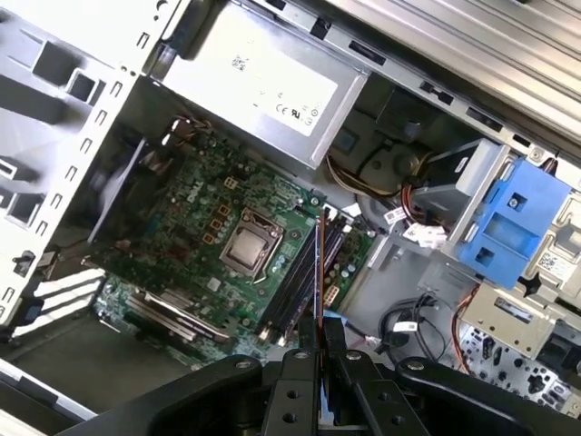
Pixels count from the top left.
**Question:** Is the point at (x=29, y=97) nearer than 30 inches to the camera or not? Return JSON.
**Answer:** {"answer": true}

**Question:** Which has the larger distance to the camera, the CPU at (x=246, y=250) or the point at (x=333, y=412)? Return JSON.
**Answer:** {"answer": "CPU at (x=246, y=250)"}

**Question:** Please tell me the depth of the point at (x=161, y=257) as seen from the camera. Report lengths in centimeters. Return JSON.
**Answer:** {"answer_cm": 41}

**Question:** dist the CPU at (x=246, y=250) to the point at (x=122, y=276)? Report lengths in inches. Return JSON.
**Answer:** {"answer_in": 5}

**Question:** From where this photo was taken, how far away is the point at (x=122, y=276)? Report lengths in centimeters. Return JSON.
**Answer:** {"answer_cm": 34}

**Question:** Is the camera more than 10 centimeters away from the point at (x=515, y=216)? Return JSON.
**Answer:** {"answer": true}

